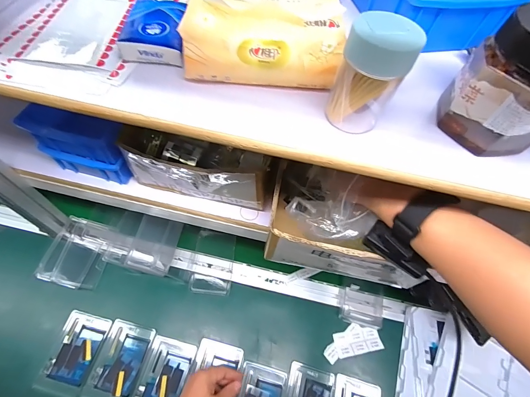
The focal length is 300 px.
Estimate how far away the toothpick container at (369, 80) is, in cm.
22.6
